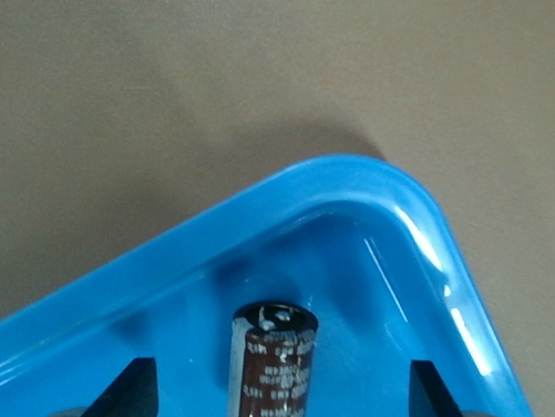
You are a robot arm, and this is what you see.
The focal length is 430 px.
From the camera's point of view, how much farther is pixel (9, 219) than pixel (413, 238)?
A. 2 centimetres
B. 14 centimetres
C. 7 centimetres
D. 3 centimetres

D.

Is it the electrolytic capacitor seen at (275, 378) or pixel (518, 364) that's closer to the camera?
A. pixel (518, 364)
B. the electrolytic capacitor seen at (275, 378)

B.

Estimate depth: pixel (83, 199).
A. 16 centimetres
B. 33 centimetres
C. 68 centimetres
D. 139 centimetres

A.

